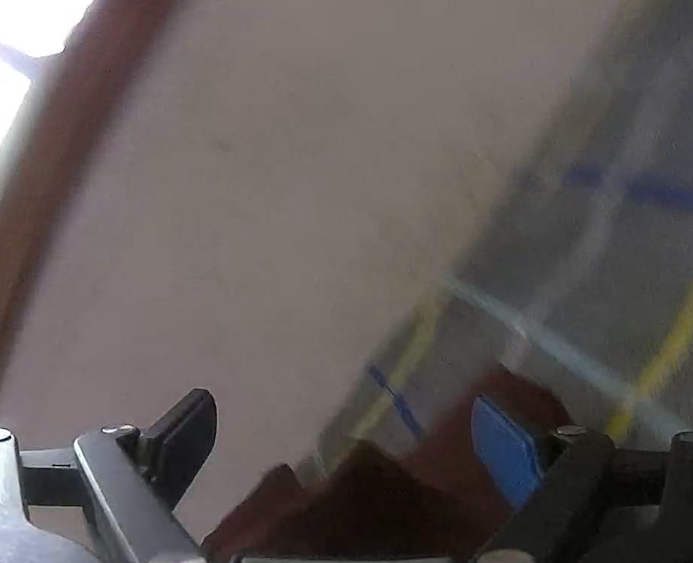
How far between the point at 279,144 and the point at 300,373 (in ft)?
0.748

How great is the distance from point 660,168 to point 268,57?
348mm

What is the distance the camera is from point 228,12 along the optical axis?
467 mm

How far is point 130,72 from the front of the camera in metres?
0.479

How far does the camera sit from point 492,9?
474mm

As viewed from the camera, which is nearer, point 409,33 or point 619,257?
point 619,257

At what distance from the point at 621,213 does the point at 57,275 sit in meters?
0.516

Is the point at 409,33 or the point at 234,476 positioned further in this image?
the point at 234,476

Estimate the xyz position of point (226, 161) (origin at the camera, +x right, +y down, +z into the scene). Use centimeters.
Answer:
(-11.0, -11.1, 50.7)

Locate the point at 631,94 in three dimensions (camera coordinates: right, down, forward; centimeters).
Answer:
(20.0, -13.1, 34.7)

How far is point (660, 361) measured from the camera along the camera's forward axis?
0.215 metres

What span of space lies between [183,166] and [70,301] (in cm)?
18.9

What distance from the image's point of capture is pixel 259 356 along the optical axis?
0.563 metres

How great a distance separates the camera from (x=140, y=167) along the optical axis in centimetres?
50.7

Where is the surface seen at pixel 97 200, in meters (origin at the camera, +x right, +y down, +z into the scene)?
(-0.243, -0.079, 0.515)

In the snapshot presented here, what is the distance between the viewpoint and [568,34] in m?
0.481

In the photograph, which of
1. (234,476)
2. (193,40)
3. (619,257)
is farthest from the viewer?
(234,476)

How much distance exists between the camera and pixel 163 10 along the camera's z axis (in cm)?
46.3

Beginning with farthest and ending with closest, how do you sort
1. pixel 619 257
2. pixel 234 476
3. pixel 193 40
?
pixel 234 476 > pixel 193 40 > pixel 619 257

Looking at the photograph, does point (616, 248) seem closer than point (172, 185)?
Yes

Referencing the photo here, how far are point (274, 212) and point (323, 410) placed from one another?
21.2cm

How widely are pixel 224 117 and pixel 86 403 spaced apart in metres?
0.342

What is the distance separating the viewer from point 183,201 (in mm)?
517
